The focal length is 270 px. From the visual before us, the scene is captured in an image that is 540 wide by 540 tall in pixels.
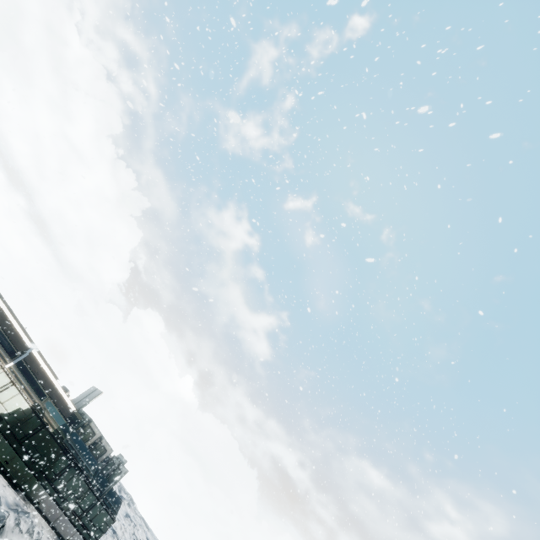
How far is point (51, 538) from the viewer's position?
17.9 metres

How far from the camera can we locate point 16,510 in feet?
48.5

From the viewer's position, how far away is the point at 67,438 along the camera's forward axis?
62.7ft

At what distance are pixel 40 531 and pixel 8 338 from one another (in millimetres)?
12105

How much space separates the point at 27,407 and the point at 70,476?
19.3 ft

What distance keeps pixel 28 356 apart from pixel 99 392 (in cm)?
814

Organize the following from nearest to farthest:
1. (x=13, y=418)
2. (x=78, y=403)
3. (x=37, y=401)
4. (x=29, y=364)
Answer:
(x=13, y=418) < (x=37, y=401) < (x=29, y=364) < (x=78, y=403)

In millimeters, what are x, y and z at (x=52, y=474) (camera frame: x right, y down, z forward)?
(-14887, 14020, 18500)

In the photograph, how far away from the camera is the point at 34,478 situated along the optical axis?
58.5 ft

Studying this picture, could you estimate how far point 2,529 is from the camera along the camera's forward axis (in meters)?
13.6

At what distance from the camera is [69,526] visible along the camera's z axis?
18.8 m

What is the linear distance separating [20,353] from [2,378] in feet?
8.67

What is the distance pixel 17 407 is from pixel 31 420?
4.18ft

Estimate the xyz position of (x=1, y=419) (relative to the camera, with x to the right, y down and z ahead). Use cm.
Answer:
(-1704, 950, 1712)

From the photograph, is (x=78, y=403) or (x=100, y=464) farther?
(x=100, y=464)

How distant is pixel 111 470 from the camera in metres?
22.7

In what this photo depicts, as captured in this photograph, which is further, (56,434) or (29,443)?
(56,434)

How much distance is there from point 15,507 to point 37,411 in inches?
202

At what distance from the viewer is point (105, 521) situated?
66.3 ft

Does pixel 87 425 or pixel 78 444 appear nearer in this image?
pixel 78 444

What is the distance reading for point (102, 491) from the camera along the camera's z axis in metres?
20.8

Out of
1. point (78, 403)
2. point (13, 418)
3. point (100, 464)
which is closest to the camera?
point (13, 418)

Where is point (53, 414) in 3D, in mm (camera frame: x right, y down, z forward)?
(-15668, 10476, 19547)
